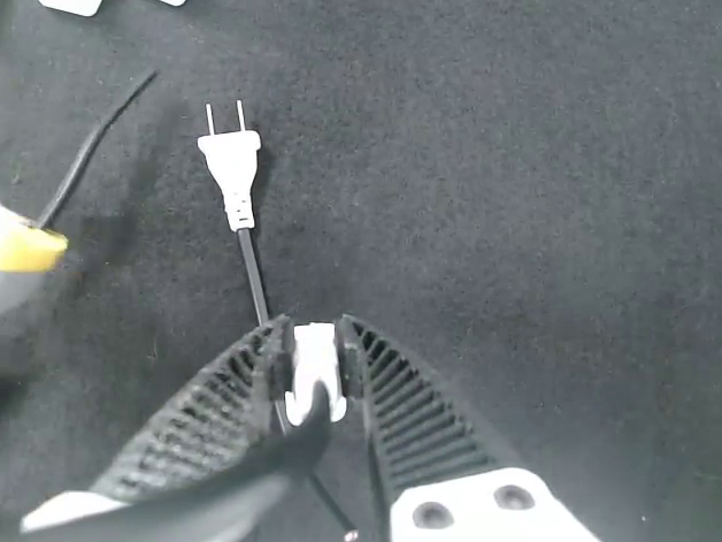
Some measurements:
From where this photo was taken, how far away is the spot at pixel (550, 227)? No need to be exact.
199 millimeters
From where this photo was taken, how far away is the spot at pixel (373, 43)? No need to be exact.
221 millimeters
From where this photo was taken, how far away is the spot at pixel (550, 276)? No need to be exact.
196 millimeters
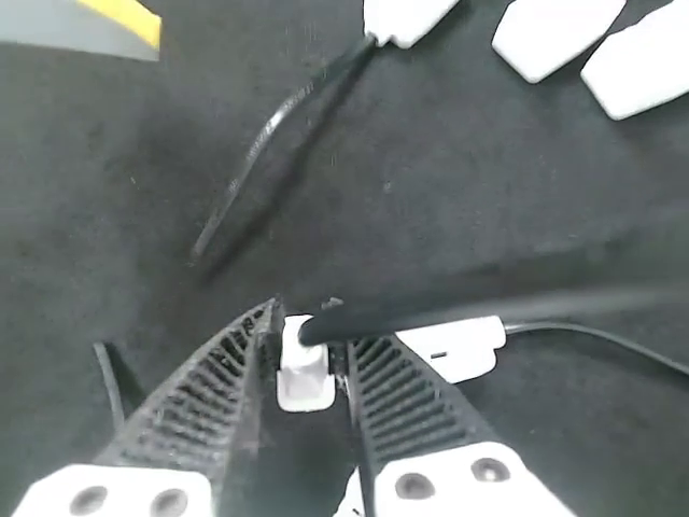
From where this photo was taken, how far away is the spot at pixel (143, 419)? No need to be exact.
88 millimeters
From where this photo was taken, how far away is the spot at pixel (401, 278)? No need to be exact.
184 millimeters
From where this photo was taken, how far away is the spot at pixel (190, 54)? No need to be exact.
213 millimeters
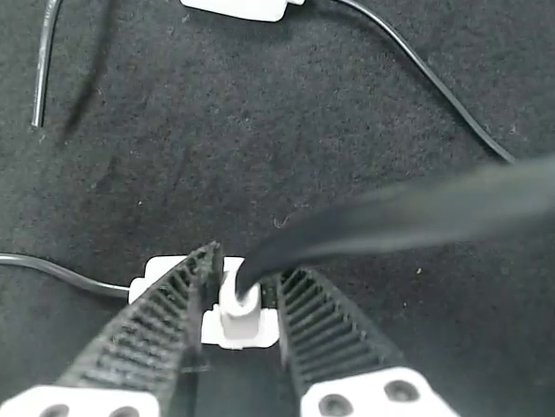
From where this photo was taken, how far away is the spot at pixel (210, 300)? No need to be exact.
116 millimeters
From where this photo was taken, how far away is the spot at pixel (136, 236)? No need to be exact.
171 millimeters
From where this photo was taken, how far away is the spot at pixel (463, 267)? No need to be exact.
155 millimeters
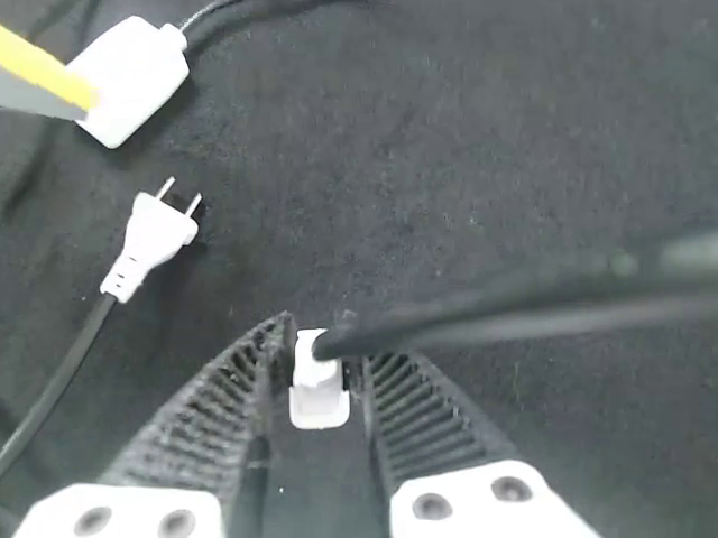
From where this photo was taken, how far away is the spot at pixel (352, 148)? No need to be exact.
209 millimeters
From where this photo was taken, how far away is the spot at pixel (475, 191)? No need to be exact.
204 millimeters
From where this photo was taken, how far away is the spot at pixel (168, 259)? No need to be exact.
194 millimeters
